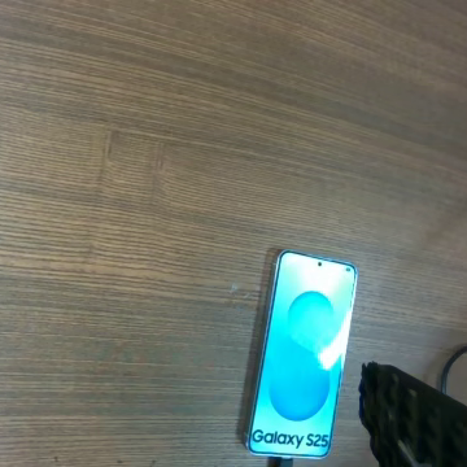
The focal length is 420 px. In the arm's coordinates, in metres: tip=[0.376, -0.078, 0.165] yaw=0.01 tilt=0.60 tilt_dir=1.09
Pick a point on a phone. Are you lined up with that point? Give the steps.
Phone: at (315, 280)
Spot straight below the gripper: (83, 304)
Offset right in the picture: about 0.168 m
Offset up in the picture: about 0.014 m
Picture right, in the arm's axes = (cos(yaw), sin(yaw)) = (cos(0.01), sin(0.01)) = (1.000, 0.010)
Picture up, in the arm's axes = (-sin(yaw), cos(yaw)) = (-0.010, 1.000)
Move = offset right * picture right + offset up * picture up = 0.168 * (1.000, 0.010) + 0.014 * (-0.010, 1.000) = (0.168, 0.016) m
New position = tip + move = (0.376, -0.078) + (0.168, 0.016) = (0.544, -0.062) m
Length of the move = sqrt(0.168^2 + 0.016^2) = 0.169 m
Lined up (within 0.02 m)? 0.169 >= 0.02, so no
